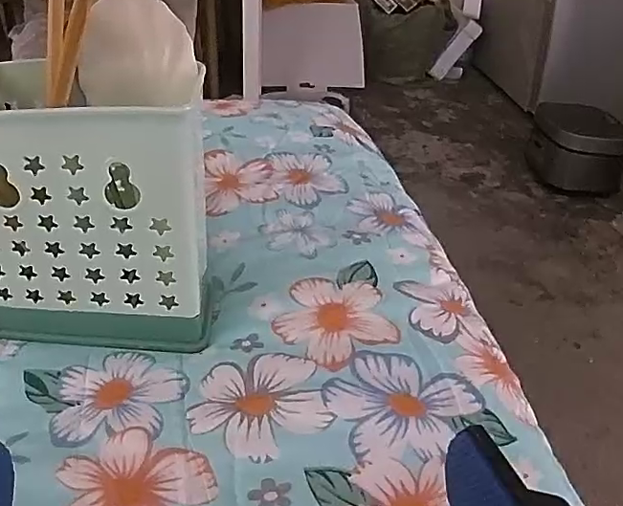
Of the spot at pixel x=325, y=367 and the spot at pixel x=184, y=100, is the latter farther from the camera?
No.
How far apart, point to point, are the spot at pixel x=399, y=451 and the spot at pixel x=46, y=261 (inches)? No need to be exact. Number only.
8
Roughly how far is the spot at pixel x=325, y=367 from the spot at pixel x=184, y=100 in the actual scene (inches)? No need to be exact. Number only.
6
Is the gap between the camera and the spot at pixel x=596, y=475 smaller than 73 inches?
Yes.
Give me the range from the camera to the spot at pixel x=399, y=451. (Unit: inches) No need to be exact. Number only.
10
